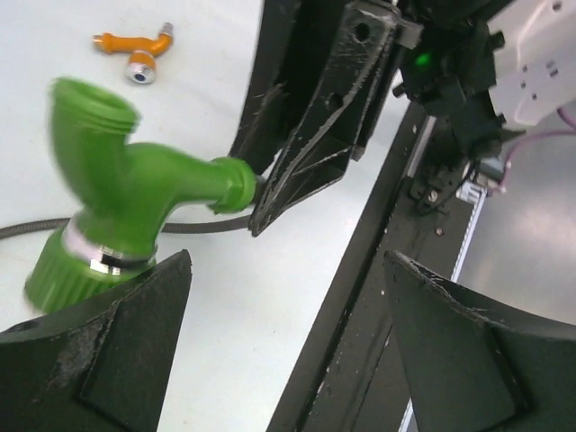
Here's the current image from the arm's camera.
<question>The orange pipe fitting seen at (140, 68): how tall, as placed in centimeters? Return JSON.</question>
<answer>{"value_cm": 3.1}</answer>
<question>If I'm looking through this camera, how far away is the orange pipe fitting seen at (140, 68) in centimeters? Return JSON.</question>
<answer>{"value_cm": 50.3}</answer>
